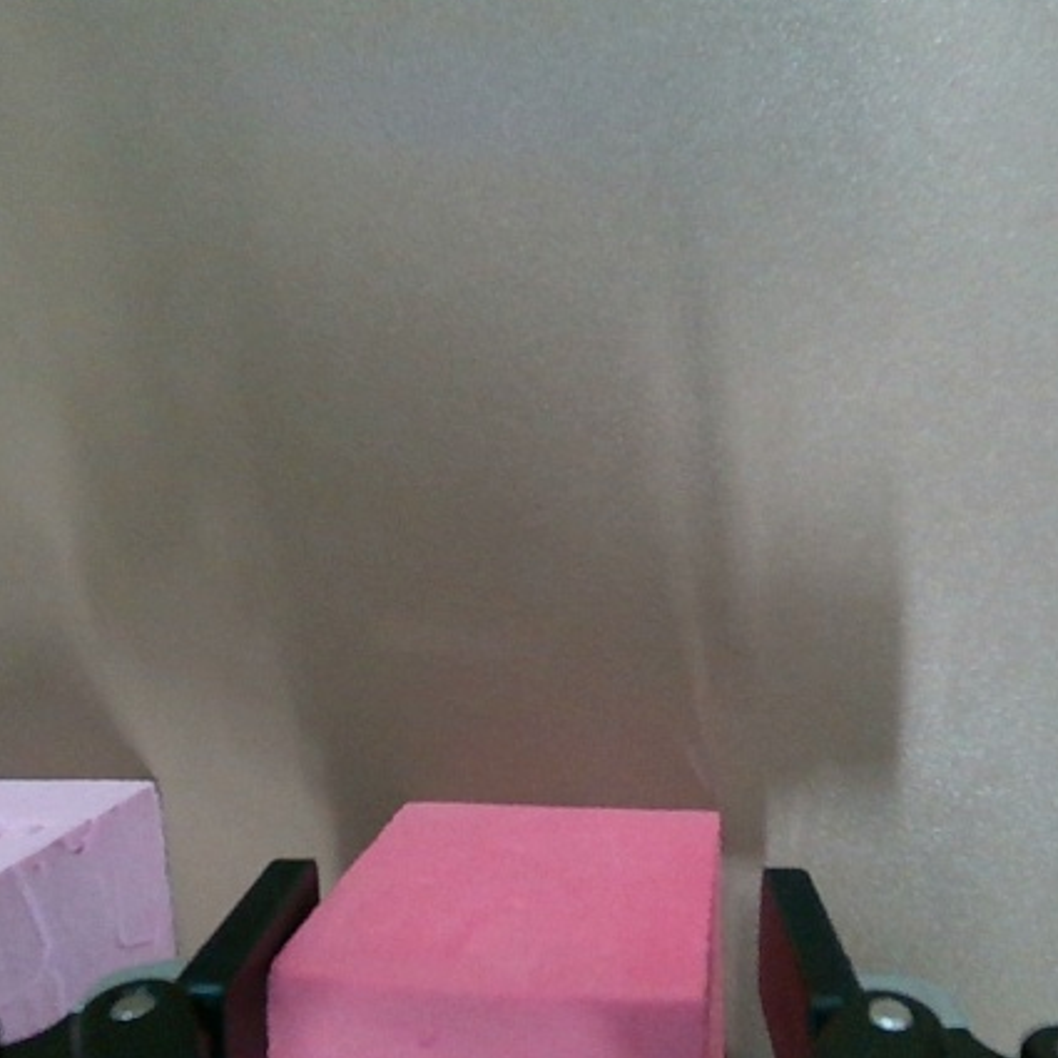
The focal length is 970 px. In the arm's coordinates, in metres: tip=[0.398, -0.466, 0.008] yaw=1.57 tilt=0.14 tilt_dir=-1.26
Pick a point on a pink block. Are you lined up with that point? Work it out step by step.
Pink block: at (501, 989)
Going straight down, the gripper lands at: (539, 935)
Offset right in the image ≈ 0.004 m
Offset up in the image ≈ 0.014 m, ignoring height (the point only appears below the landing spot because of the viewpoint)
Image right, in the arm's axes = (cos(yaw), sin(yaw)) = (cos(1.57), sin(1.57)) = (0.001, 1.000)
Image up, in the arm's axes = (-sin(yaw), cos(yaw)) = (-1.000, 0.001)
Move = offset right × image right + offset up × image up = 0.004 × (0.001, 1.000) + 0.014 × (-1.000, 0.001) = (-0.014, 0.004) m
Target = tip + move = (0.398, -0.466) + (-0.014, 0.004) = (0.384, -0.462) m
Distance to move = √((-0.014)² + 0.004²) = 0.015 m
Lined up (within 0.02 m)? 0.015 < 0.02, so yes
